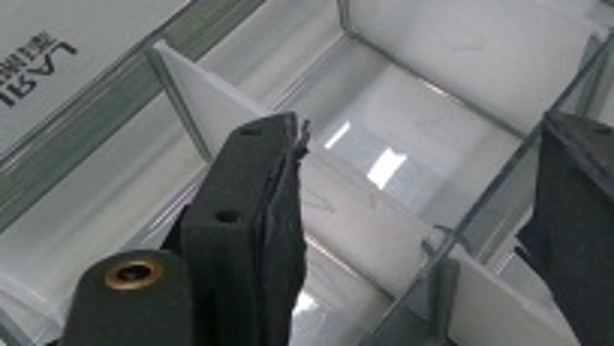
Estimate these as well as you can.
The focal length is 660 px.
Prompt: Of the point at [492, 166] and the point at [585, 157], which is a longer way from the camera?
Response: point at [492, 166]

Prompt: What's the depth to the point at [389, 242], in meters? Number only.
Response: 0.108

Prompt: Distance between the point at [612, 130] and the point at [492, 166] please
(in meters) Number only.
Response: 0.064

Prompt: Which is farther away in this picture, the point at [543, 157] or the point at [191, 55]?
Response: point at [191, 55]

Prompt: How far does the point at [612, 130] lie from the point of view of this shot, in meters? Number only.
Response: 0.079

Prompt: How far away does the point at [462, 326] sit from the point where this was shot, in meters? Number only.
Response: 0.113

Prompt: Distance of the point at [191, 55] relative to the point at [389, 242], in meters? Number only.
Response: 0.055

